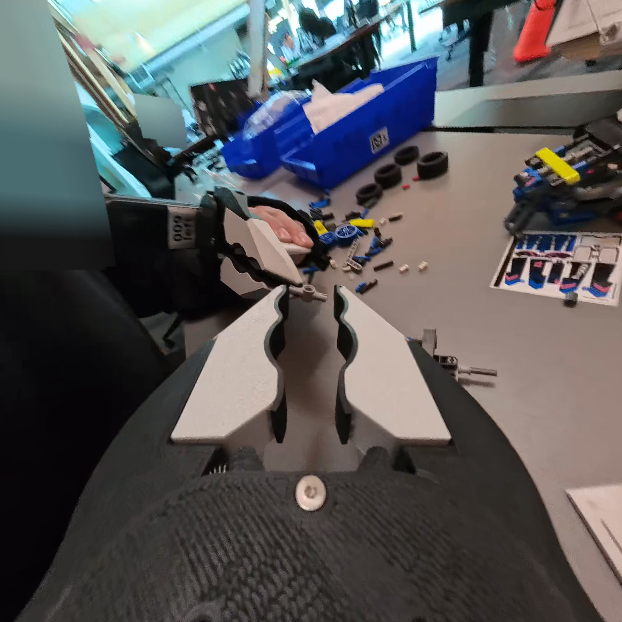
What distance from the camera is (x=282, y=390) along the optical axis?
7.4cm

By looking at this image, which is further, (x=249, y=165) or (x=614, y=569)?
(x=249, y=165)

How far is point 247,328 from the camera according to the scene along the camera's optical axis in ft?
0.32

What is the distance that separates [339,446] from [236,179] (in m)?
0.83

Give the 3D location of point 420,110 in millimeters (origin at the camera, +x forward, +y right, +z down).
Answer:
(511, 215, -391)

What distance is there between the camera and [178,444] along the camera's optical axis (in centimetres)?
6.2

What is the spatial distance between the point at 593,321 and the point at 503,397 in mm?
89

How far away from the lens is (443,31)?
4.13 meters

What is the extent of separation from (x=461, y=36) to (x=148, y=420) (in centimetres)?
554.0

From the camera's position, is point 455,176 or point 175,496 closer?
point 175,496

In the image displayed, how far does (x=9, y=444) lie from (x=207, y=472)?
0.22 meters

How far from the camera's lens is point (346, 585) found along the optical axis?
0.129 ft

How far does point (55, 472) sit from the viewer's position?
0.19m

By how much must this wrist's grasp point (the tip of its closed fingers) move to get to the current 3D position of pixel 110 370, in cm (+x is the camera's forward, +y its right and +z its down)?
(10.7, -20.0, 7.4)

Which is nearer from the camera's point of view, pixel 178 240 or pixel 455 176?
pixel 178 240

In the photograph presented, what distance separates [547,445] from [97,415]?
34.1 cm

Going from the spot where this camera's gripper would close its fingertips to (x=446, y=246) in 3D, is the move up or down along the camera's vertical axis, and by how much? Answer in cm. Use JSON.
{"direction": "up", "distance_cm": 6.0}

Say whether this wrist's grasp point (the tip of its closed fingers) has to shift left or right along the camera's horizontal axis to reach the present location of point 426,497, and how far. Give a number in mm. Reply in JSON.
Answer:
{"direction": "right", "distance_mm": 22}

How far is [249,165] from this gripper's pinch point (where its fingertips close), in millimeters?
754

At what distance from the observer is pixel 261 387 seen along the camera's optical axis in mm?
75

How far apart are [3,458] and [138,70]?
671.7 cm

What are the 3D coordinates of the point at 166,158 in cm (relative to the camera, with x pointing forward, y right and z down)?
(283.5, -157.5, -165.2)

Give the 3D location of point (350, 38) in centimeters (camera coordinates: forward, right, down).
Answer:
(237.9, 35.9, -248.8)

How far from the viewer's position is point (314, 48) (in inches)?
133.23

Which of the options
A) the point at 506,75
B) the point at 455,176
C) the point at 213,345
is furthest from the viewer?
the point at 506,75

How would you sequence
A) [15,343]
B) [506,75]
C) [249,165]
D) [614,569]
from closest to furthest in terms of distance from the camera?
[614,569]
[15,343]
[249,165]
[506,75]

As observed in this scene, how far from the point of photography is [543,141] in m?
0.35
